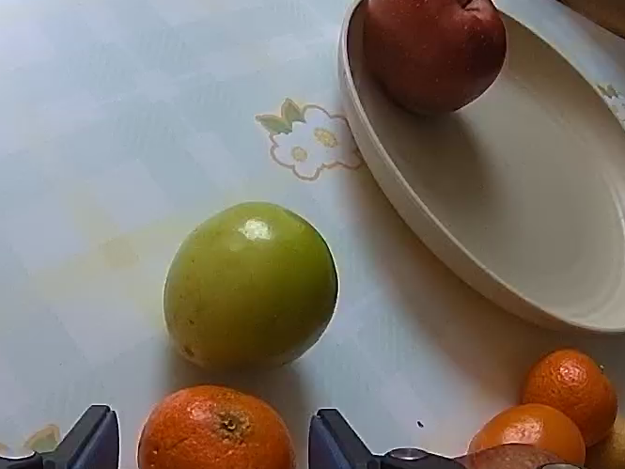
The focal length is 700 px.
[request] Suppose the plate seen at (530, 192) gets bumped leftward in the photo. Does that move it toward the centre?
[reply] yes
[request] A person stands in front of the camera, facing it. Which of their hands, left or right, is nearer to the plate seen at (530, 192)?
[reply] left
